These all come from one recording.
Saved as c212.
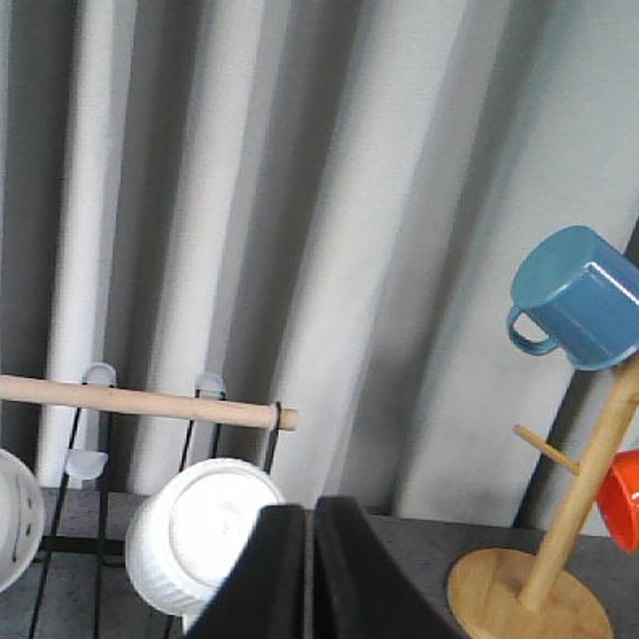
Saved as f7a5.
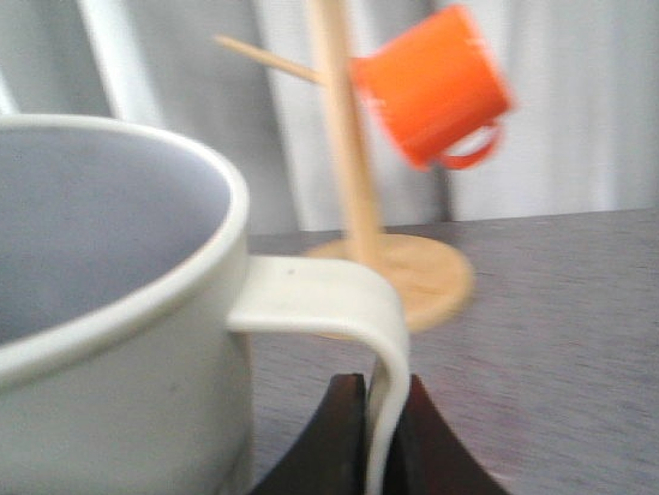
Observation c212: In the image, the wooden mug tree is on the right.
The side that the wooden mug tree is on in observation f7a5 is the right.
